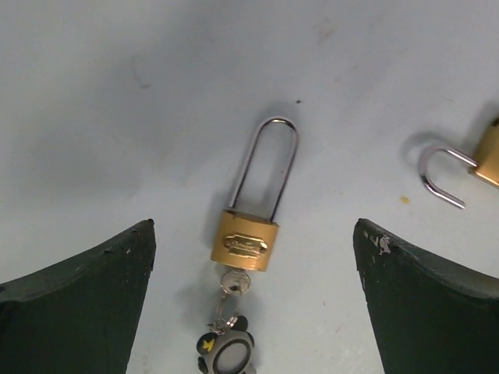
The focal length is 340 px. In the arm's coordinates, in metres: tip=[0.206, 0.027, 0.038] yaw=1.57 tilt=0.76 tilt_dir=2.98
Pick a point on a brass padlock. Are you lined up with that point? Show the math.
Brass padlock: at (246, 233)
Where the gripper would land, going straight down: (249, 221)
Offset right in the picture ~ -0.001 m
Offset up in the picture ~ -0.006 m
Picture right, in the arm's axes = (cos(yaw), sin(yaw)) = (cos(1.57), sin(1.57)) = (0.001, 1.000)
Picture up, in the arm's axes = (-sin(yaw), cos(yaw)) = (-1.000, 0.001)
Move = offset right * picture right + offset up * picture up = -0.001 * (0.001, 1.000) + (-0.006) * (-1.000, 0.001) = (0.006, -0.001) m
New position = tip + move = (0.206, 0.027) + (0.006, -0.001) = (0.212, 0.026) m
Distance to move = sqrt(0.006**2 + (-0.001)**2) = 0.006 m
Lined up (within 0.02 m)? 0.006 < 0.02, so yes
